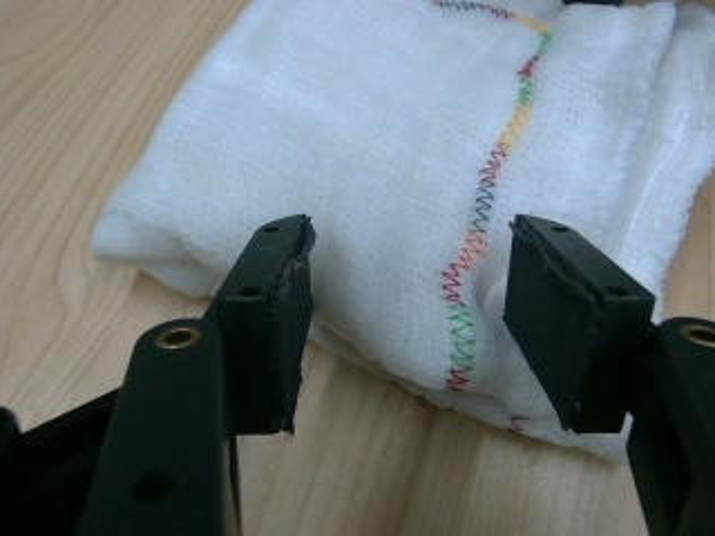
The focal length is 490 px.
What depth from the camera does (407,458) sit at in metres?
0.111

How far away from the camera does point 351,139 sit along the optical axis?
10.6 cm

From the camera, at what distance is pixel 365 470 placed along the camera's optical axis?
0.111 m

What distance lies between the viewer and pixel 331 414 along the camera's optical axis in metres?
0.116

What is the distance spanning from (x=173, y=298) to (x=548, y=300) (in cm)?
9.6

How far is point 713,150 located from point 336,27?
0.098m

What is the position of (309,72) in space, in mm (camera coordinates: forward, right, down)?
(113, -11, -45)

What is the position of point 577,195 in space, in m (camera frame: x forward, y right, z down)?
(0.101, 0.047, -0.016)

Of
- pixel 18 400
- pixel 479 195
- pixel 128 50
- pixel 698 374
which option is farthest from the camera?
pixel 128 50

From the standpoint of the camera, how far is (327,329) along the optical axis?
0.108m

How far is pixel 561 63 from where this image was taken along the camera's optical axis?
112mm

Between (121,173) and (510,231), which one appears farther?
(121,173)

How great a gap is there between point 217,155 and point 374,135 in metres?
0.034

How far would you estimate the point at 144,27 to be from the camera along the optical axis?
17.8 cm

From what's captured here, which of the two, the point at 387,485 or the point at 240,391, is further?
the point at 387,485

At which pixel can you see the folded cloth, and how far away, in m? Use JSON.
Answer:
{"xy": [396, 144], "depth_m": 0.106}

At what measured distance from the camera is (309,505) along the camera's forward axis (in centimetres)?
10.8

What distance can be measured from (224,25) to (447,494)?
0.170 m
